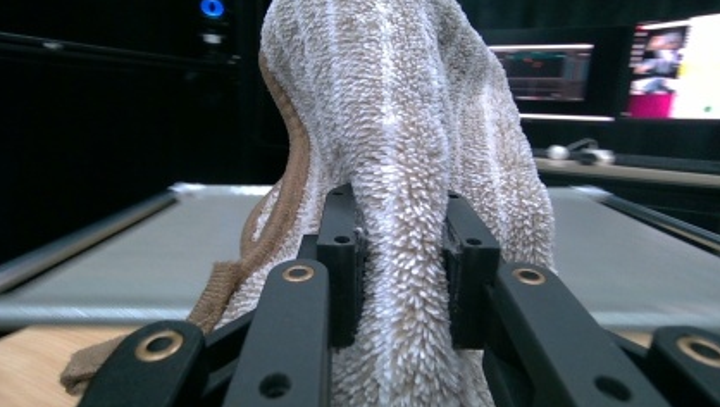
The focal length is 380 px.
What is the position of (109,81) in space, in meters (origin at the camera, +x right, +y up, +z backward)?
(-0.760, 0.369, -1.130)

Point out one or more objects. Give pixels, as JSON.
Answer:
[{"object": "tan hem", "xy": [285, 181]}]

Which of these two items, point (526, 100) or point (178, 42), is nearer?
point (178, 42)

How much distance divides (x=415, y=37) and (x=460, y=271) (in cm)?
7.3

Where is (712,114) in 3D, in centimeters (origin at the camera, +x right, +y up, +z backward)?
(114.6, 28.9, -120.7)

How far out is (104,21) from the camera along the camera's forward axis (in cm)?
108.6

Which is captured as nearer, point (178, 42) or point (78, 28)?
point (78, 28)

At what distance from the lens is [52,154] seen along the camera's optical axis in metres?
1.03

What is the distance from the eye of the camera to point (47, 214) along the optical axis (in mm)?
1051

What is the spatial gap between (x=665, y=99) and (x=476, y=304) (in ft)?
5.32

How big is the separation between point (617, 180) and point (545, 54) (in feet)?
1.98

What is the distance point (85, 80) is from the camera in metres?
1.07

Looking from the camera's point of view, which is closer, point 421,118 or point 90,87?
point 421,118

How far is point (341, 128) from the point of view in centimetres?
10.2

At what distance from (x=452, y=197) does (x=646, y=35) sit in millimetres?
1616

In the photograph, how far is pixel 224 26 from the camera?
1.42 meters

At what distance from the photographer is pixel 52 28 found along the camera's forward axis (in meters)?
0.98

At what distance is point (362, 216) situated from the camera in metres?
0.09
